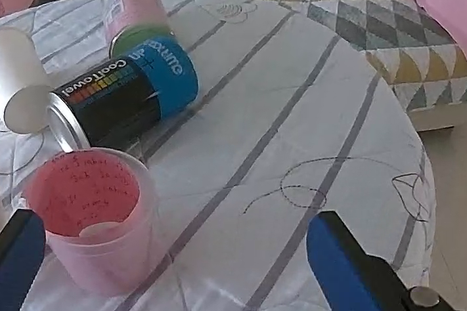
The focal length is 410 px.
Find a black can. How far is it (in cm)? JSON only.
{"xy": [106, 107], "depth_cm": 28.4}
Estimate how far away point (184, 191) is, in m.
0.280
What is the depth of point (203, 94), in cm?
36.7
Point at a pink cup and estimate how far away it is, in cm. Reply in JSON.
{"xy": [95, 199], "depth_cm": 24.3}
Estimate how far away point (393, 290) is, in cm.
7.2
